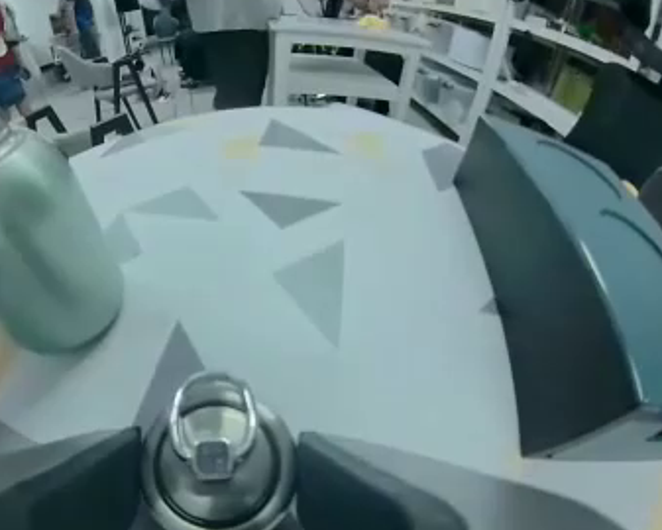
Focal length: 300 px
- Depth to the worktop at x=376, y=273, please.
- About 0.193 metres from the camera.
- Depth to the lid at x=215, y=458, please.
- About 0.073 metres from the camera.
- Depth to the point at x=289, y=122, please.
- About 0.345 metres from the camera.
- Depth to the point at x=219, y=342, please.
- About 0.137 metres from the camera.
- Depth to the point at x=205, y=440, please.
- About 0.076 metres from the camera.
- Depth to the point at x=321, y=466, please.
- About 0.075 metres from the camera.
